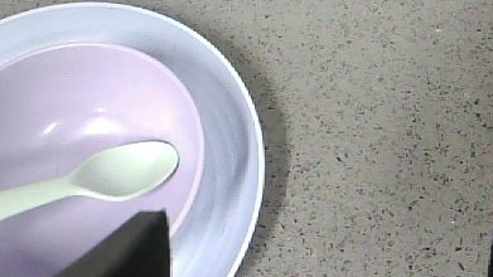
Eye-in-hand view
The approach-axis offset between the TCP and the bowl at 69,102 is 22.4 centimetres.
Relative to the end effector, the bowl at 69,102 falls on the left.
